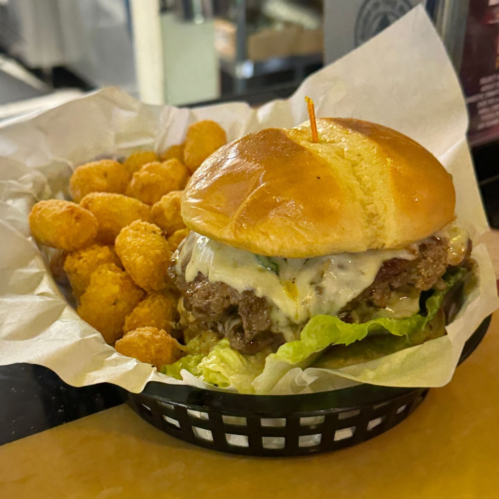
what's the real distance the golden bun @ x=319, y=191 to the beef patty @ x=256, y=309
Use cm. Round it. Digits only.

6

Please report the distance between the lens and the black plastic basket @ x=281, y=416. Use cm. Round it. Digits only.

32

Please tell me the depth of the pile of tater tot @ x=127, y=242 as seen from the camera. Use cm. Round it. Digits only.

41

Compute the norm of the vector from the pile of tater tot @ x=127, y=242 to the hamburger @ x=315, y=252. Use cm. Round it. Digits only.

11

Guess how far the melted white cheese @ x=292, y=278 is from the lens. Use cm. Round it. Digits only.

36

